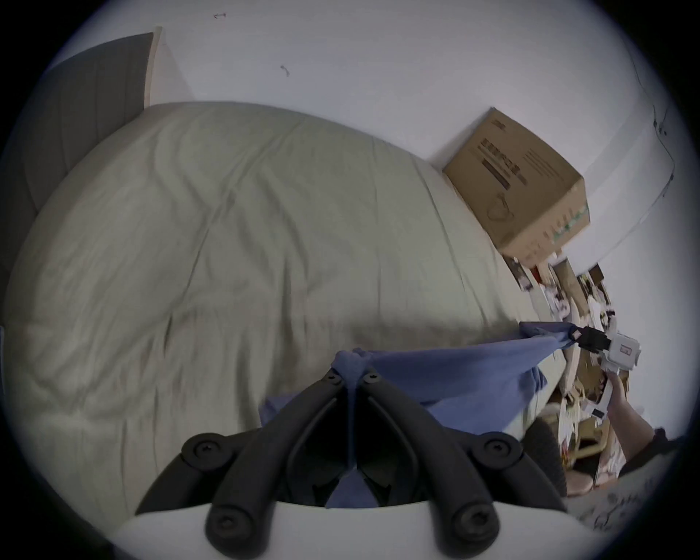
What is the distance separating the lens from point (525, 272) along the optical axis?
80.4 centimetres

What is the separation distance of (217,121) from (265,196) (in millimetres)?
410

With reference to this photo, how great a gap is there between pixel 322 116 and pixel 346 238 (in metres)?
0.717

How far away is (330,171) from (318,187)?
0.296 feet

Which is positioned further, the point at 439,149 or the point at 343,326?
the point at 439,149

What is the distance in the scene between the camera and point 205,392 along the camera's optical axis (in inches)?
5.89

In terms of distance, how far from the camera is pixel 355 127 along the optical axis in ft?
2.462

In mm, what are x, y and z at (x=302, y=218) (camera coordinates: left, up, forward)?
(78, 100, 319)

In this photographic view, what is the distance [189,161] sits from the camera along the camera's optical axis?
0.284 meters

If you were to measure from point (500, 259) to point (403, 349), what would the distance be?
2.254 feet

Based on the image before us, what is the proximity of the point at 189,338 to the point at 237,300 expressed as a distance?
70mm

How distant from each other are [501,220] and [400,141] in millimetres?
592

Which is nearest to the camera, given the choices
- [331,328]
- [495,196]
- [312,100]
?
[331,328]

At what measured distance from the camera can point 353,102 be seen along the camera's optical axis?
65.0 centimetres

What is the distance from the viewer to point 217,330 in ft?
0.609

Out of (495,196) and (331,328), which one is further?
(495,196)

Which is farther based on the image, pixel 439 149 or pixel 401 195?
pixel 439 149

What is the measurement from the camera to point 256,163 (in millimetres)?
352

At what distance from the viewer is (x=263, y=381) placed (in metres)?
0.182

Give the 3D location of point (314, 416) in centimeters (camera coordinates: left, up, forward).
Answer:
(1.3, -5.0, 6.6)

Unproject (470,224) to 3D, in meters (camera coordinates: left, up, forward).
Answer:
(-0.456, 0.215, 0.687)

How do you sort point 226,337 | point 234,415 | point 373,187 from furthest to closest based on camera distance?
point 373,187 → point 226,337 → point 234,415

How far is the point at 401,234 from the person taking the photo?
417 millimetres
